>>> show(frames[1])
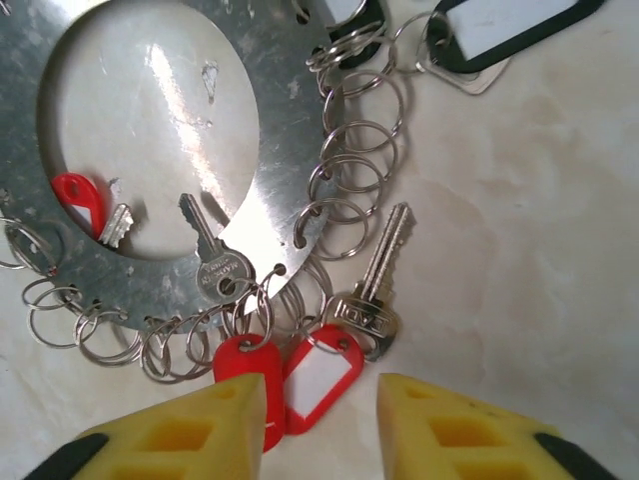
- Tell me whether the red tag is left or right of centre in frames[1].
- left
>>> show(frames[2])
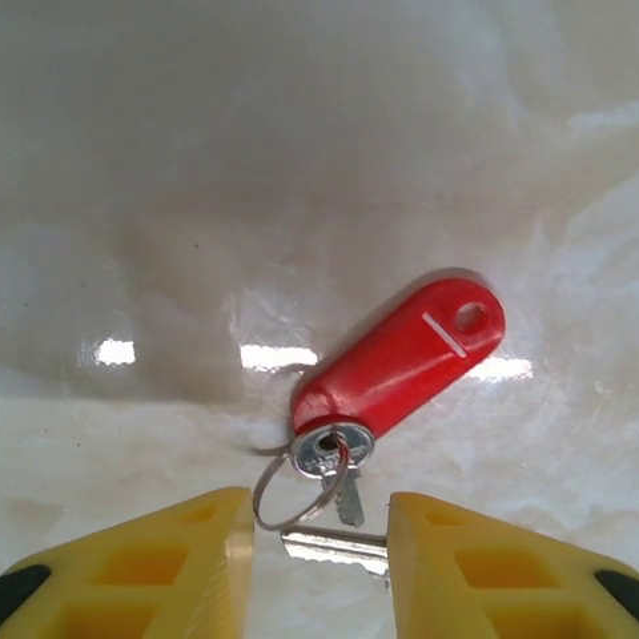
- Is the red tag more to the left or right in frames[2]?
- right
